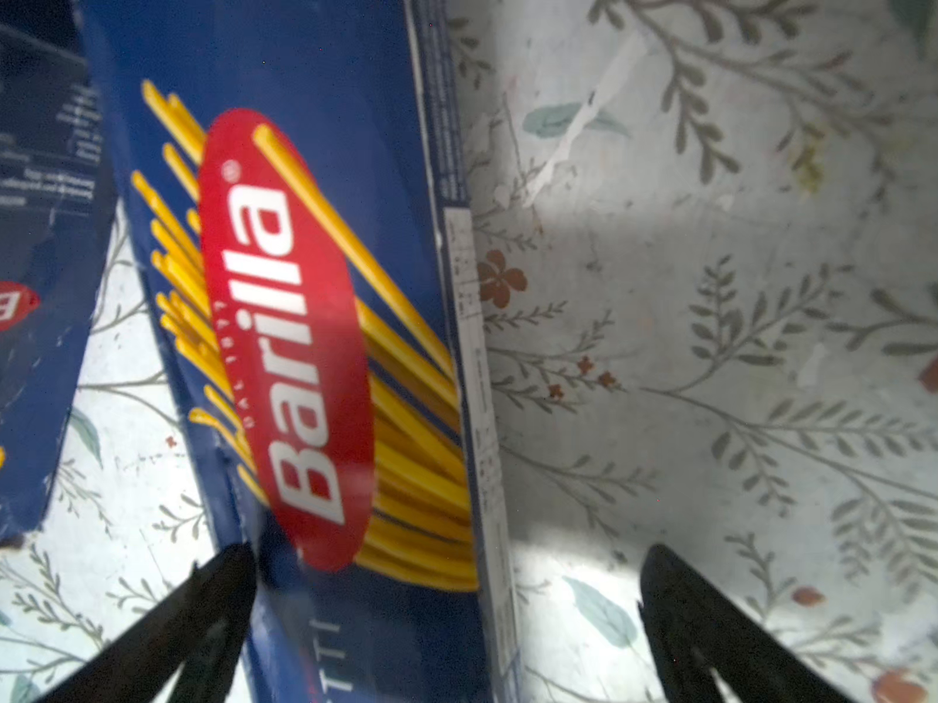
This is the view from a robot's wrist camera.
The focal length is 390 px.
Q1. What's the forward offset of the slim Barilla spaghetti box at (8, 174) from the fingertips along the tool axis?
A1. 41 millimetres

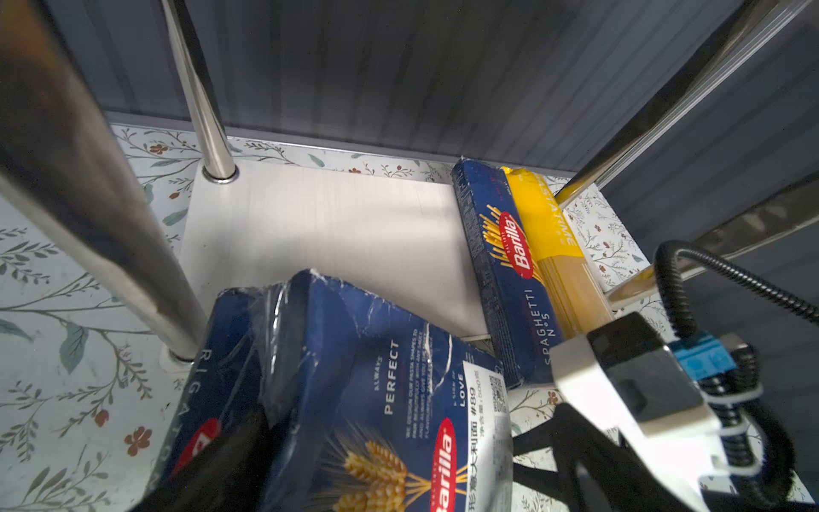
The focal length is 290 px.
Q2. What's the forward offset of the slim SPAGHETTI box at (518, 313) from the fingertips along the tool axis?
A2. 162 millimetres

